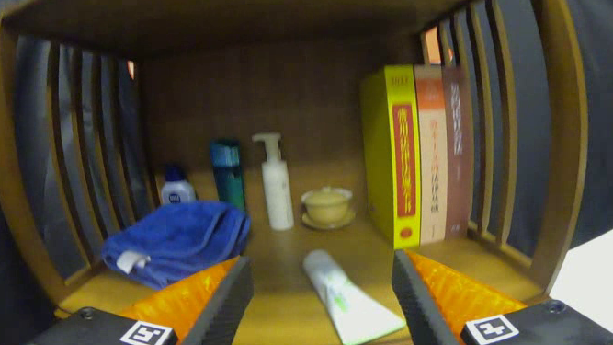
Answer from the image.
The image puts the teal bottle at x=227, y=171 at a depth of 20.4 inches.
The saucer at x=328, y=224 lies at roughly 20.0 inches from the camera.
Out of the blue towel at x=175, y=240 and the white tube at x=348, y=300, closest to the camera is the white tube.
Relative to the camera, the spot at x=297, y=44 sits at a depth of 20.3 inches.
